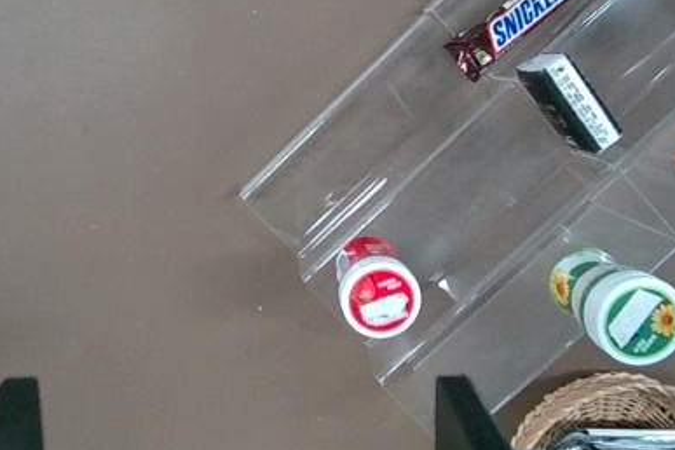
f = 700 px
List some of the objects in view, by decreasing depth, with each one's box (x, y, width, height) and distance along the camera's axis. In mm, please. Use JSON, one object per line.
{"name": "black small box", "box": [518, 54, 105, 99], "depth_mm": 451}
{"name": "white jar with red label", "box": [337, 237, 85, 101], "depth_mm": 425}

